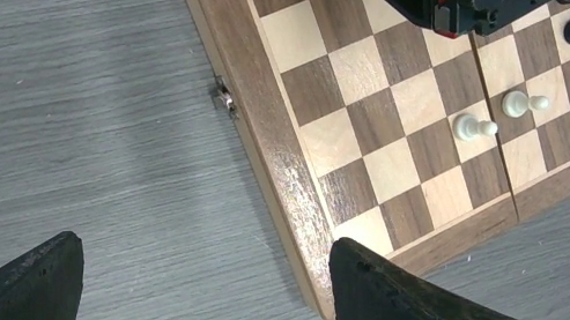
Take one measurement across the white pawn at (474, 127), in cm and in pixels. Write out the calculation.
Physical size ~ 2.4 cm
Endpoints: (453, 127), (497, 127)
Size in the image = 497 - 453 = 44 px
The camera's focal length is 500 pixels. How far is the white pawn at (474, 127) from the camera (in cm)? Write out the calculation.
Depth = focal length * physical size / size in the image = 500 * 2.4 / 44 = 27.3 cm
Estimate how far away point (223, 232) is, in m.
0.30
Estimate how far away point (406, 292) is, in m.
0.10
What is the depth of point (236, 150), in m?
0.29
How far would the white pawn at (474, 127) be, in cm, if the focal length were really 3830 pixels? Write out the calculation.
Depth = focal length * physical size / size in the image = 3830 * 2.4 / 44 = 208.9 cm
